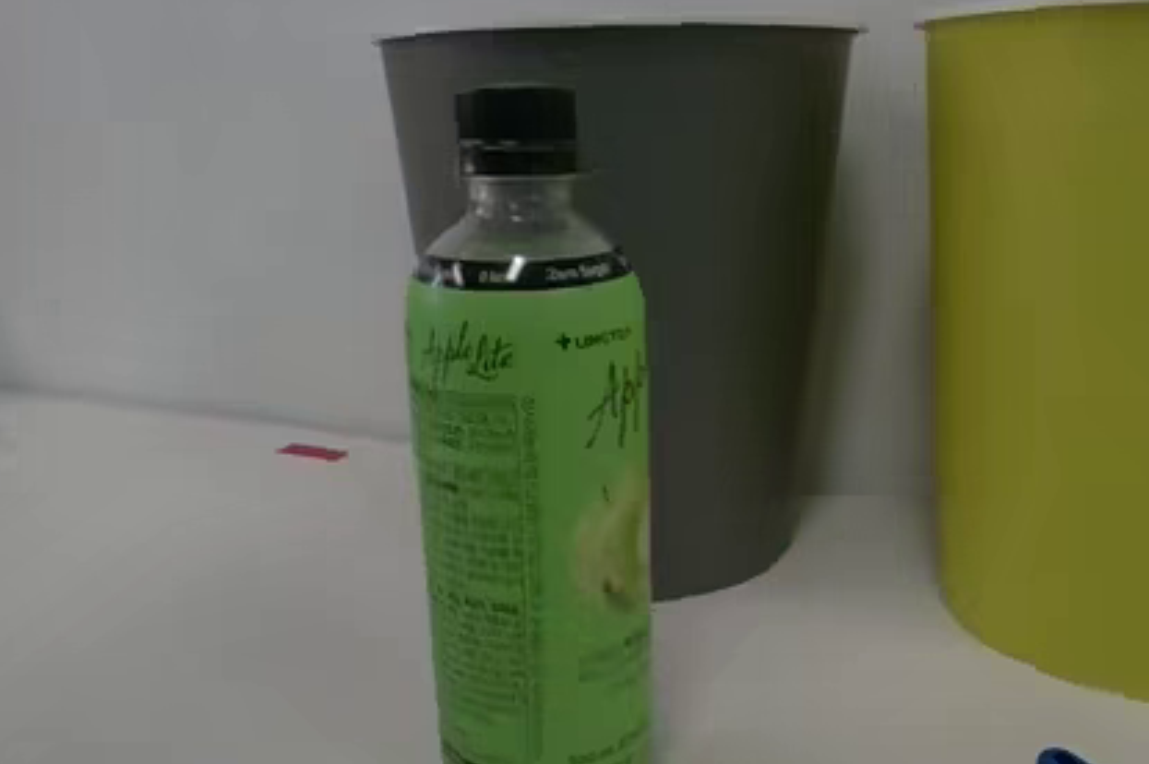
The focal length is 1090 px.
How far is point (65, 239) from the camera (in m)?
0.72
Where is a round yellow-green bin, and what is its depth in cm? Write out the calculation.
Location: (1119, 244)
Edge pixels: (1114, 4), (1114, 687)
Size in the image = 687 − 4 = 683 px
Actual size ≈ 22.5 cm
Distance = focal length × actual size ÷ size in the image = 1090 × 22.5 ÷ 683 = 35.9 cm
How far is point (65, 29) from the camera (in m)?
0.65
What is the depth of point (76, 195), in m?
0.70
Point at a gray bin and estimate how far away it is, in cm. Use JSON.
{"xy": [721, 178], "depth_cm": 39.2}
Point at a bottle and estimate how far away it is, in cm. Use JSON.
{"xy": [524, 350], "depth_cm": 25.5}
